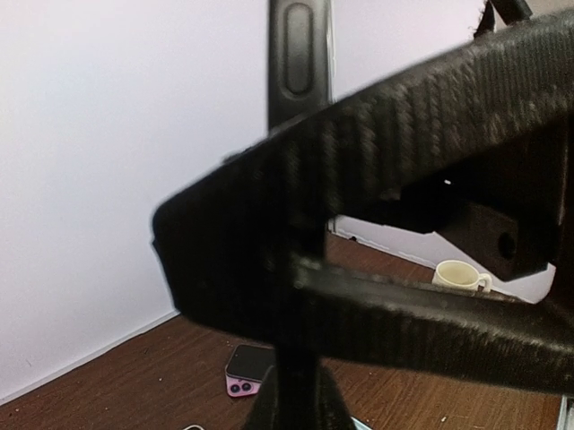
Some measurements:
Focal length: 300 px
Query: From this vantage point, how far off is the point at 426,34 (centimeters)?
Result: 55.0 cm.
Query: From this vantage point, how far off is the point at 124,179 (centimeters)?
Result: 48.6 cm.
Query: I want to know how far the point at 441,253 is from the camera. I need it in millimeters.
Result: 698 mm.
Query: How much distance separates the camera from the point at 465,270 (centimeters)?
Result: 53.4 cm.
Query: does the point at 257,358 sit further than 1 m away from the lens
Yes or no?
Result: No.
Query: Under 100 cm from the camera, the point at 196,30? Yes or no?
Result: Yes.
